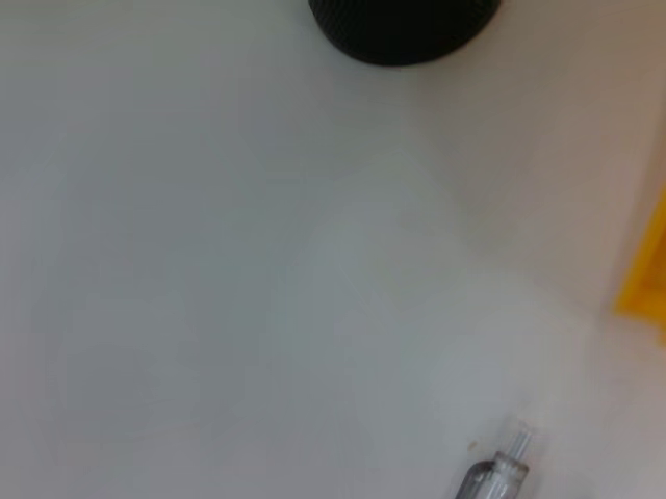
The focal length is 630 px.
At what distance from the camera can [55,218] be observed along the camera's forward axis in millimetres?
268

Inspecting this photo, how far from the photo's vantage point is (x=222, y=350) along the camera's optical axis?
0.236m

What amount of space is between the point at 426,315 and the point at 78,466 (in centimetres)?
14.1

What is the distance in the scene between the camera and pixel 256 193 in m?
0.250

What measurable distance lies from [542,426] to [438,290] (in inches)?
2.18

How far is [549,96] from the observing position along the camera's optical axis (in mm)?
233

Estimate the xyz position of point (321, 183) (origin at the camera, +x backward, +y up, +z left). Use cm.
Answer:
(-24.4, 2.6, 0.7)

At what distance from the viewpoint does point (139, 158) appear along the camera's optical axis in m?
0.267

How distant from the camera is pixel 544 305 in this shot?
213 millimetres

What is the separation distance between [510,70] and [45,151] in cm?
19.9

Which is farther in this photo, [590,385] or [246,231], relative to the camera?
[246,231]

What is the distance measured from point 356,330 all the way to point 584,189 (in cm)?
9.3

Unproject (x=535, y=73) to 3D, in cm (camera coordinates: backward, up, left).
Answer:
(-23.6, 6.6, -7.3)

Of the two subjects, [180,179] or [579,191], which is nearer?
[579,191]

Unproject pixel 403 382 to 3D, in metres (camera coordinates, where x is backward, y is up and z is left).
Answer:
(-0.217, -0.045, -0.022)

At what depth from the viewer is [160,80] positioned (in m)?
0.275

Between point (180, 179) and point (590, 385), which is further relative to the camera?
point (180, 179)

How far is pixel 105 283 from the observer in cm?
25.5

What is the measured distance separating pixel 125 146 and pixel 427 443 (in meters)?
0.173

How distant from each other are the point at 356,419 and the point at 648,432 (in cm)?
9.2

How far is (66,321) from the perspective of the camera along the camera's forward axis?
0.254 metres
